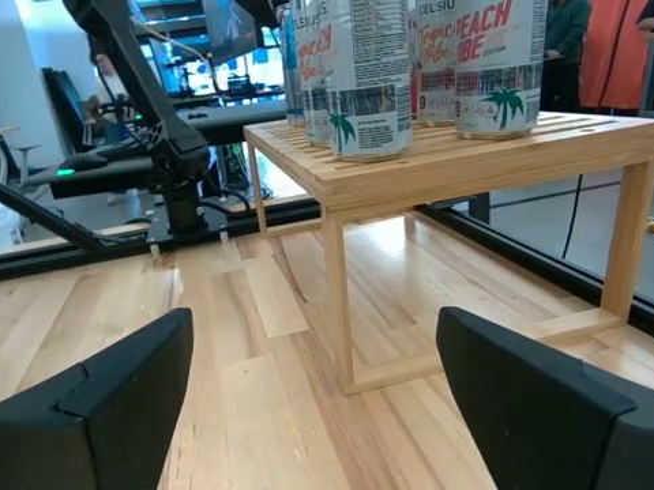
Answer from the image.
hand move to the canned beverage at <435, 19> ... 4.8in right; 4.2in up; 12.4in forward.
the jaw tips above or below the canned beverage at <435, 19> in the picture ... Below.
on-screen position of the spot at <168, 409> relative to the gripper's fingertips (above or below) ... Below.
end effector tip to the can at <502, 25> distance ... 10.8in.
